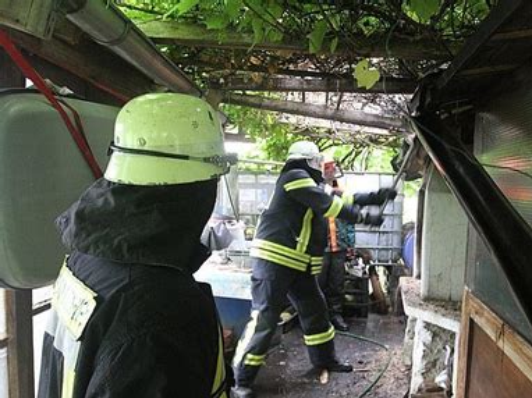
How far from the camera would you say the black protective jacket at (302,217) is? -> 3.69 m
Quick one: the green fire helmet at (166,142) or the firefighter trousers at (269,317), which is farther out from the camera? -> The firefighter trousers
depth from camera for the firefighter in white helmet at (297,263) -> 3.63 m
